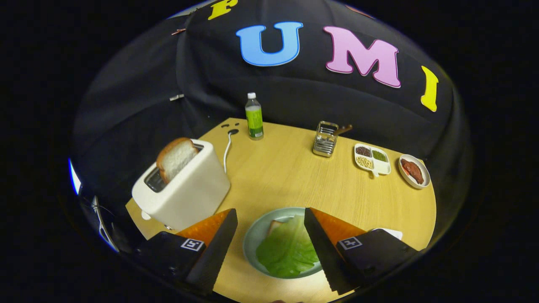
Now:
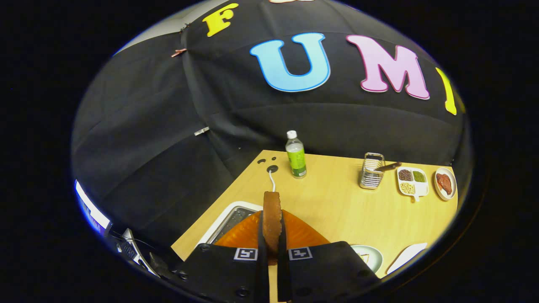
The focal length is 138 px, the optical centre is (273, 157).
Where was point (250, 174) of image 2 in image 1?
[211, 135]
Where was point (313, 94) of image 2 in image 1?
[280, 69]
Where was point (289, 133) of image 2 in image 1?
[249, 94]
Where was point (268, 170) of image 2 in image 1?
[229, 132]
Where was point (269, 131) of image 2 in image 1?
[238, 101]
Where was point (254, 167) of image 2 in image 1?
[217, 130]
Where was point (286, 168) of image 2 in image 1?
[246, 132]
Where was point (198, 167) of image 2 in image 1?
[167, 132]
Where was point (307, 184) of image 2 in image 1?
[261, 145]
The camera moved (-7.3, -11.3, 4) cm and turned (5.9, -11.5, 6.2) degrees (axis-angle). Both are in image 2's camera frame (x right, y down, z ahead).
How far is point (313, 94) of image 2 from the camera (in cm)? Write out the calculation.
In image 1: (280, 69)
Lens distortion: too large to triangulate
Estimated depth ~ 50.6 cm
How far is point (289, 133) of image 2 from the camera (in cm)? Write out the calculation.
In image 1: (249, 94)
Lens distortion: too large to triangulate
Estimated depth ~ 46.3 cm
